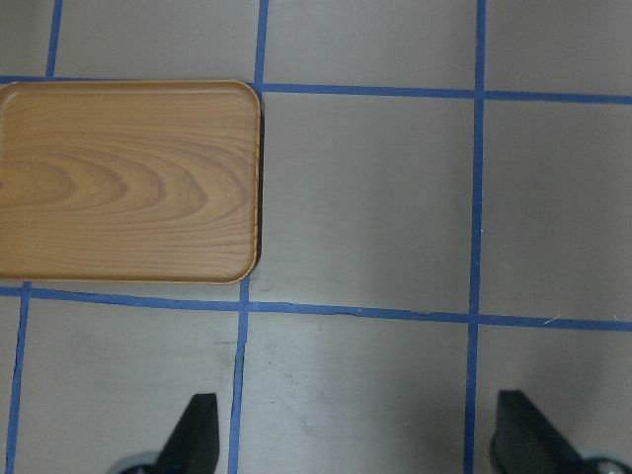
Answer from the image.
I'm wondering how far the spot at pixel column 286, row 224 is from the spot at pixel column 210, row 251.
A. 4.7 cm
B. 2.5 cm
C. 1.4 cm
D. 8.7 cm
=> D
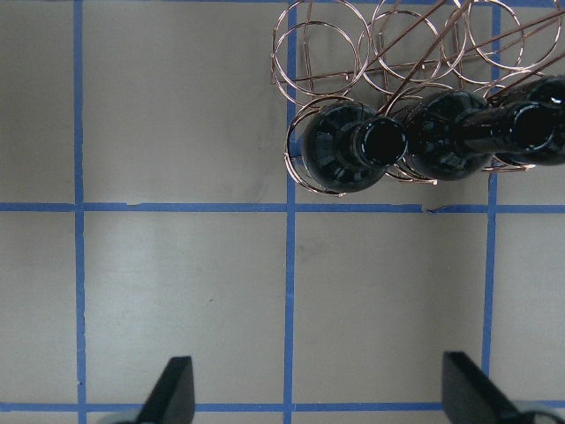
I'm wondering how far the spot at pixel column 266, row 405 is from the spot at pixel column 84, row 226.
A. 30.1 cm
B. 15.9 cm
C. 4.5 cm
D. 8.5 cm
=> A
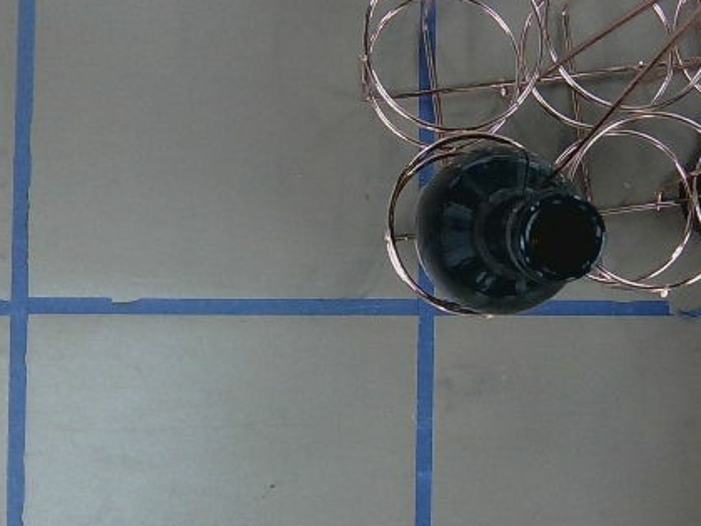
I'm wondering how far the spot at pixel column 199, row 116 is from the spot at pixel column 608, row 151.
A. 14.5 cm
B. 25.4 cm
=> B
